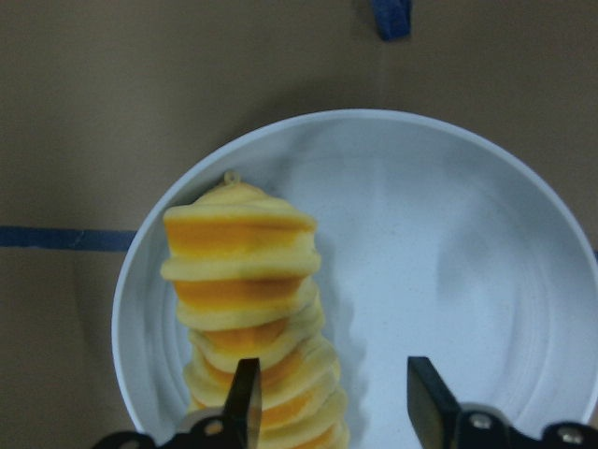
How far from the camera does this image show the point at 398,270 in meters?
0.192

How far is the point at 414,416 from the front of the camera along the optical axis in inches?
5.61

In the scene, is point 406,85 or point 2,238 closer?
point 406,85

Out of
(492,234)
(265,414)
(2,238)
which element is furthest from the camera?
(2,238)

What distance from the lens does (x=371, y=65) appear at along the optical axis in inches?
6.88

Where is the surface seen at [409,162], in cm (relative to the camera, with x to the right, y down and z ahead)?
(4.3, -2.5, 17.2)

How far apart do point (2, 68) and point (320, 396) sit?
0.628ft

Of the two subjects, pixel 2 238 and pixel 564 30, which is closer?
pixel 564 30

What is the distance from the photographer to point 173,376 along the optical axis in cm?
20.2

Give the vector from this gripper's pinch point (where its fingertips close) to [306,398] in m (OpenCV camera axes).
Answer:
(-0.009, 0.010, 0.008)

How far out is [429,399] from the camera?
0.126 meters

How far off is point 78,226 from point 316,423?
13.6 centimetres

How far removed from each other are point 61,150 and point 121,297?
0.072 m

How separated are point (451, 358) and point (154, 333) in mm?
136

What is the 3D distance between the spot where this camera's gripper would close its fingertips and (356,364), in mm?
48

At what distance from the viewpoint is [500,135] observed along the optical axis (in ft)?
0.586

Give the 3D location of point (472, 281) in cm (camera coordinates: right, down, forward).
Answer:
(7.5, 2.5, 19.1)

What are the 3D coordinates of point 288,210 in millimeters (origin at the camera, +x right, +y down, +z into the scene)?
(-5, -5, 159)

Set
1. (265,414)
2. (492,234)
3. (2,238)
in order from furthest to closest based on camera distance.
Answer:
(2,238)
(492,234)
(265,414)

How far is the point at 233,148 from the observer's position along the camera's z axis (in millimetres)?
159

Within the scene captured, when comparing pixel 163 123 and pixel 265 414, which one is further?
pixel 163 123

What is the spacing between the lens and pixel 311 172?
7.09 inches

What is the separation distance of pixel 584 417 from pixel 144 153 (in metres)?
0.214

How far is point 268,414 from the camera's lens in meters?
0.162

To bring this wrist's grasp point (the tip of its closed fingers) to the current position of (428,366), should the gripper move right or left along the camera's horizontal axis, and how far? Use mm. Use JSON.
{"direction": "right", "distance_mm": 30}

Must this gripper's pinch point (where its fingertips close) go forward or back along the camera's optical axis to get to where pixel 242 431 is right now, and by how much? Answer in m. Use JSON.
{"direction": "back", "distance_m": 0.046}

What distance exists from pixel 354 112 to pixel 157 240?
0.301ft
